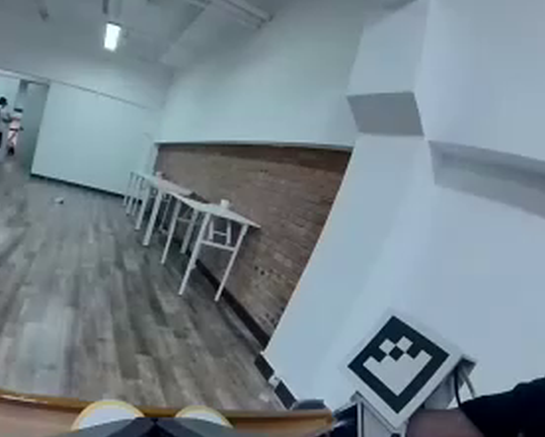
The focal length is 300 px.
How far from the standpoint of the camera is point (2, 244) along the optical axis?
1754mm

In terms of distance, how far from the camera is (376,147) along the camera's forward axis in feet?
5.367

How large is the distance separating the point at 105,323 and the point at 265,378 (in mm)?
1021

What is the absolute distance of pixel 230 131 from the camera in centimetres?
319.4

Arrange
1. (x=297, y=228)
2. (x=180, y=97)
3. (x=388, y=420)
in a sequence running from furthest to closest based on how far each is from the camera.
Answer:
(x=180, y=97)
(x=297, y=228)
(x=388, y=420)

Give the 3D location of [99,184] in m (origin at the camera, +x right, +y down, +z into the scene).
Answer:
(-3.038, -0.721, 4.865)

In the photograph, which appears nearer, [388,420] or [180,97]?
[388,420]

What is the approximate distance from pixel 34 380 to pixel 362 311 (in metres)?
1.514

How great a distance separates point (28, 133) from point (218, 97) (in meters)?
3.400

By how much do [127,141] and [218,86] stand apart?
2.282 m

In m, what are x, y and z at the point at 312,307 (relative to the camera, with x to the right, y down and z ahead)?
(0.231, 0.464, 1.634)

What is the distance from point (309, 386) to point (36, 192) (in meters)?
4.723

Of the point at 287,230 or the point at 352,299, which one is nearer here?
the point at 352,299

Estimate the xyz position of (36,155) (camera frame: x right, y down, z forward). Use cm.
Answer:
(-384.7, -128.4, 406.7)

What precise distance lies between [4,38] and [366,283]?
5897 mm

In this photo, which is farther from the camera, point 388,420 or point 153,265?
point 153,265

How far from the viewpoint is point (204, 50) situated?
4.580 meters

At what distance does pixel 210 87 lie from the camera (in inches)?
156.25

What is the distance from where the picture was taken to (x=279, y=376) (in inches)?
59.25

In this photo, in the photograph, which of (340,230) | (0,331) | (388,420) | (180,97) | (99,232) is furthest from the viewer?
(180,97)

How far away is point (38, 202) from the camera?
331.9 centimetres

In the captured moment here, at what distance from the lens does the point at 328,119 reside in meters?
2.089

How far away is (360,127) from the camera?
1.727 metres
